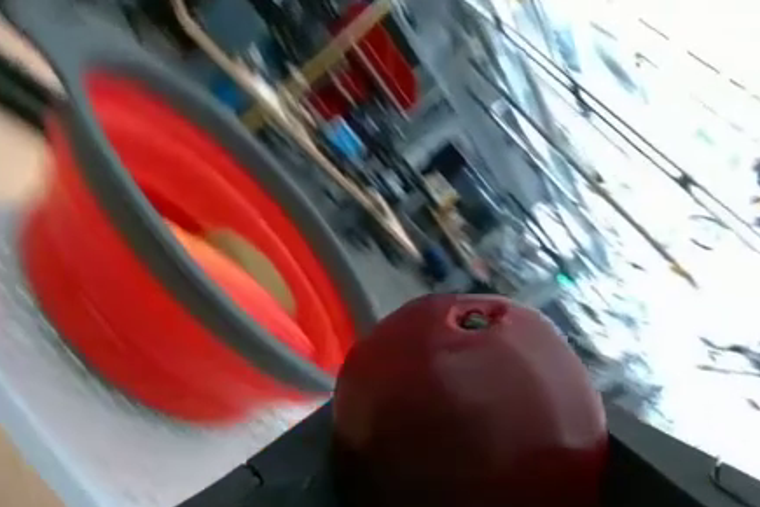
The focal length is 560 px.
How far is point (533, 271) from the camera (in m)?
5.134
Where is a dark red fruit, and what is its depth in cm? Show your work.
Location: (472, 436)
Edges: (334, 439), (607, 439)
Size in the image = 607 - 334 = 273 px
True size ≈ 4.0 cm
Depth = focal length × true size / size in the image = 560 × 4.0 / 273 = 8.2 cm
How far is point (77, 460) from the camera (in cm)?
19.7
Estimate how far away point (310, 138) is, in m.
2.542
